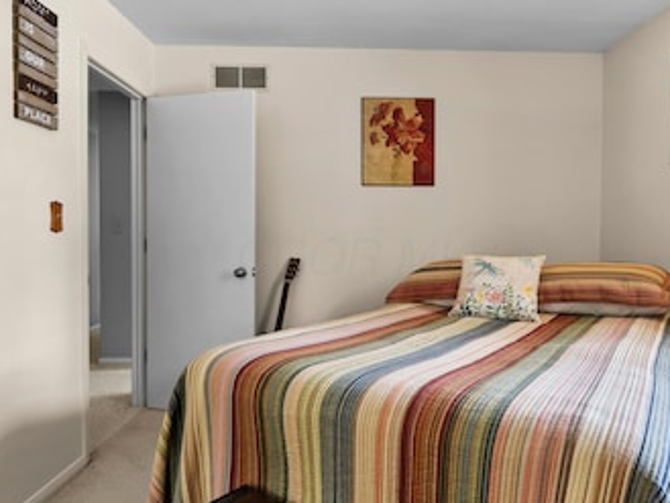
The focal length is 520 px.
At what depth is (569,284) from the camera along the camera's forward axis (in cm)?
246

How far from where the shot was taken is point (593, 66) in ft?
10.9

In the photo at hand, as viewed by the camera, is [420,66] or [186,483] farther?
[420,66]

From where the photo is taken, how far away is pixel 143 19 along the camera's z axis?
3.00 metres

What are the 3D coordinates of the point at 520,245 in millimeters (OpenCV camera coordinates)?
(1249, -40, 3370)

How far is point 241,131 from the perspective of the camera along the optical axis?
3.12 m

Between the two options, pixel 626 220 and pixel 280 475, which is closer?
pixel 280 475

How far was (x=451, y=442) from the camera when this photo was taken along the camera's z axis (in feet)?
3.59

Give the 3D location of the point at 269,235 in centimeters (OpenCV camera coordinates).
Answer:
(-42, -11, 346)

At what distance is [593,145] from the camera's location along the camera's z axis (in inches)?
131

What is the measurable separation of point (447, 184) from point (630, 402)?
2.37 metres

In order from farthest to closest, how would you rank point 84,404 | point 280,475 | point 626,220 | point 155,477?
point 626,220, point 84,404, point 155,477, point 280,475

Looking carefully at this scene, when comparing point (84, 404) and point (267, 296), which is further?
point (267, 296)

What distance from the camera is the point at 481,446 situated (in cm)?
105

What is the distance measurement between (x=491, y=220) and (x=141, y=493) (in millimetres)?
2504

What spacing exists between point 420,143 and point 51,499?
2.72m

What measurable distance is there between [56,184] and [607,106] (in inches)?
126

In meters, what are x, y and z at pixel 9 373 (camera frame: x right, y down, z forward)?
(-1.20, 0.45, 1.99)

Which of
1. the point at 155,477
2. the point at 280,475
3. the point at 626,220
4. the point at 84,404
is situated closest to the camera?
the point at 280,475

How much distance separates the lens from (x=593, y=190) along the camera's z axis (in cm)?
334

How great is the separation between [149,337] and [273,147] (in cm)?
143

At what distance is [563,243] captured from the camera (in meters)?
3.37

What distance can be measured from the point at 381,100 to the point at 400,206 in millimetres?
701
